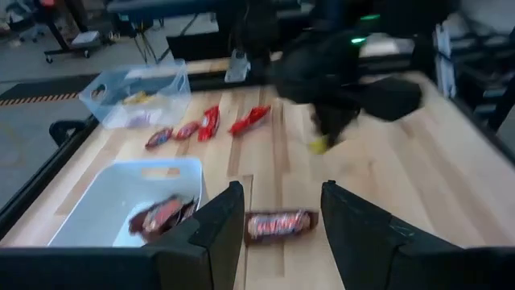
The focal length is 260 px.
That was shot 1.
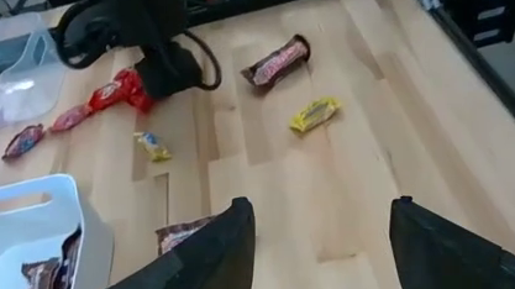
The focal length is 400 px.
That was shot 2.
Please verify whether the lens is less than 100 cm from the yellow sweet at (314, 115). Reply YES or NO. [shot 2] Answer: YES
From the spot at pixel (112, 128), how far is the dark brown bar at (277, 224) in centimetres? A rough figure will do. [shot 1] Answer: 43 cm
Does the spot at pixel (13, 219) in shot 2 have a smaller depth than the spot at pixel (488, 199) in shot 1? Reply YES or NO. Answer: NO
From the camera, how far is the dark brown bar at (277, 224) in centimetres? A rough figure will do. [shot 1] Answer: 31 cm
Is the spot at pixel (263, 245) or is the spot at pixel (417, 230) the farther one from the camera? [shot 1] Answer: the spot at pixel (263, 245)
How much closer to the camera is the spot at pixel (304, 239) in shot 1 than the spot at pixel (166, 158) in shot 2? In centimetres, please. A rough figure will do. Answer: 14 cm
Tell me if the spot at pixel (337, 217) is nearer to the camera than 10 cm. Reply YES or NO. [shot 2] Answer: NO
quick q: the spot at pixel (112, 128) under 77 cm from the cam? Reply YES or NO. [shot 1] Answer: YES
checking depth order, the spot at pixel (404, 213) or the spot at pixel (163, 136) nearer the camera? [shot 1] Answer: the spot at pixel (404, 213)
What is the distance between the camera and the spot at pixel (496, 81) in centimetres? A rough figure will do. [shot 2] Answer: 42 cm
